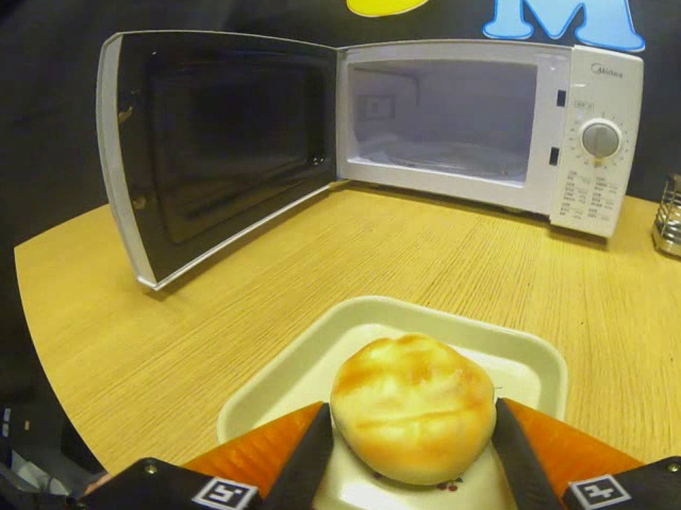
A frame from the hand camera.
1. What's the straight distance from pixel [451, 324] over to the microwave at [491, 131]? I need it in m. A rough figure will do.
0.33 m
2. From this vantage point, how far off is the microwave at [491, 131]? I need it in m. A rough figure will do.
0.40 m
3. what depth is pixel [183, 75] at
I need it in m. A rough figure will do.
0.25 m
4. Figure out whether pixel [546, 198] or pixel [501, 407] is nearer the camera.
Pixel [501, 407]
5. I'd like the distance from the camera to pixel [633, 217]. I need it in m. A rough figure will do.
0.41 m
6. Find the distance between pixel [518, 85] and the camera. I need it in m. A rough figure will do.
0.33 m
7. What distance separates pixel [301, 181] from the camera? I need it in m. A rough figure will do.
0.46 m
